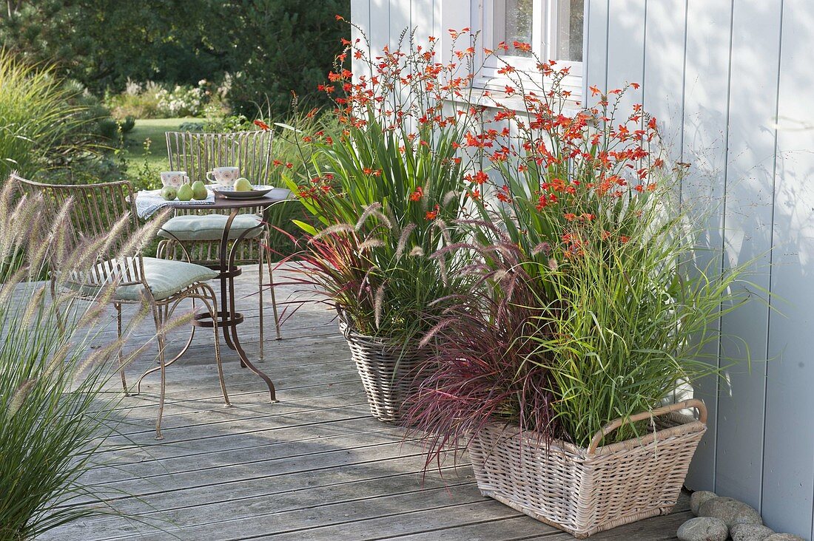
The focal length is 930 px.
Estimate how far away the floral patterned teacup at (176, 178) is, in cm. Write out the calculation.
Endpoints: (160, 179), (189, 179)
Real size ≈ 12.1 cm
Size in the image = 189 - 160 = 29 px
Distance = focal length × real size / size in the image = 930 × 12.1 / 29 = 388.0 cm
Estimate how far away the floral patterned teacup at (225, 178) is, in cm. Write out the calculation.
Endpoints: (206, 176), (239, 176)
Real size ≈ 14.3 cm
Size in the image = 239 - 206 = 33 px
Distance = focal length × real size / size in the image = 930 × 14.3 / 33 = 403.0 cm
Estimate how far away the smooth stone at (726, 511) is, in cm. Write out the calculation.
Endpoints: (704, 503), (762, 524)
Real size ≈ 18.3 cm
Size in the image = √((762 - 704)² + (524 - 503)²) = 62 px
Distance = focal length × real size / size in the image = 930 × 18.3 / 62 = 274.5 cm
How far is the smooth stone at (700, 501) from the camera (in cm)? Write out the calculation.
Endpoints: (692, 512), (714, 492)
Real size ≈ 9.2 cm
Size in the image = √((714 - 692)² + (512 - 492)²) = 30 px
Distance = focal length × real size / size in the image = 930 × 9.2 / 30 = 285.2 cm
